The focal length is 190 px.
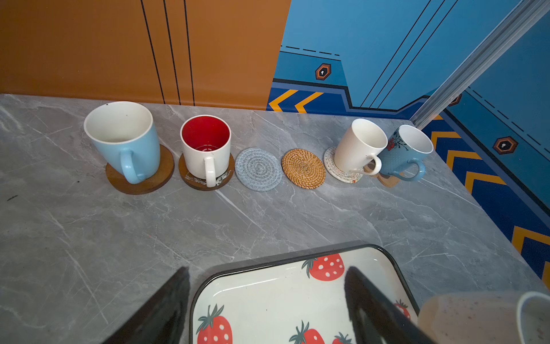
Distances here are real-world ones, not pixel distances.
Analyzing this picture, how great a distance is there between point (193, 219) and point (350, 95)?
1.815ft

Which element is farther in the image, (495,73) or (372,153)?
(495,73)

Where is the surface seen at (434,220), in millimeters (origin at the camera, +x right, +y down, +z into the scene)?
(396, 114, 458)

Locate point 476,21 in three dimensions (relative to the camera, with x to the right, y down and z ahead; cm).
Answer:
(53.7, -35.3, 49.5)

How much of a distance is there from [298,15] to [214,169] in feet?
1.161

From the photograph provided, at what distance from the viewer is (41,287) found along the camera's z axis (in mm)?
247

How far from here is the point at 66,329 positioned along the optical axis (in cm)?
23.2

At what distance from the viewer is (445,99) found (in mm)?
646

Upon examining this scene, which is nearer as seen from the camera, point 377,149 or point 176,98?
point 377,149

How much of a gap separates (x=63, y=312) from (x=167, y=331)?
288 mm

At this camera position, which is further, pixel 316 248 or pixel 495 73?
pixel 495 73

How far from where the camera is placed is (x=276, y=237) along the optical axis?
0.351 metres

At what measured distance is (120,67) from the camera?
422mm

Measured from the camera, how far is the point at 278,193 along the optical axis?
0.405 meters

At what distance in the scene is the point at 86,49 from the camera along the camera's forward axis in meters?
0.385

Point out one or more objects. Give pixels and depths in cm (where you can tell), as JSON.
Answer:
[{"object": "speckled white cup", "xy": [476, 318]}, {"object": "glossy tray", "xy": [255, 286], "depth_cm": 29.7}]

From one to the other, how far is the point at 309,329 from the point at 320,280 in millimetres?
67

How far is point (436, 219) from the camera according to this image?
45.9cm
